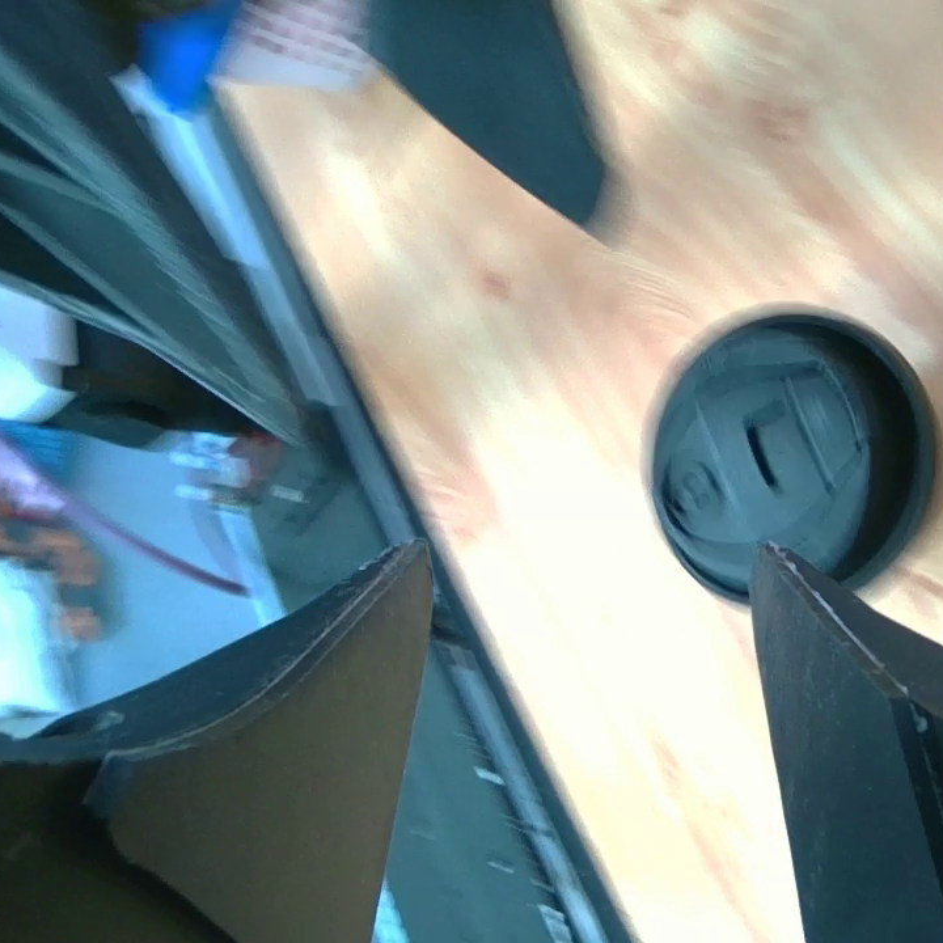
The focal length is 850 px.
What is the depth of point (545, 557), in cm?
42.3
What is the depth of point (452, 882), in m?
0.450
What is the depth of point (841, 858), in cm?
9.5
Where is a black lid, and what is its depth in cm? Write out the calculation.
Position in the image: (795, 443)
Edge pixels: (651, 471), (934, 434)
Span in pixels = √((934 - 651)² + (471 - 434)²) = 285 px
Actual span ≈ 8.0 cm
Distance from the camera = focal length × actual span / span in pixels = 850 × 8.0 / 285 = 23.9 cm
